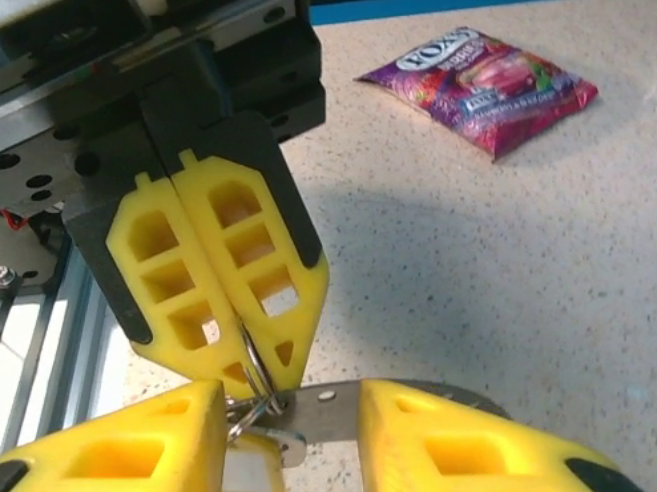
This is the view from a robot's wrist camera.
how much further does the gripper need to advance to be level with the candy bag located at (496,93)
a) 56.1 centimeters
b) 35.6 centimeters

b)

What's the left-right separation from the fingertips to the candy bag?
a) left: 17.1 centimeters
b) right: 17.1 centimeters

b)

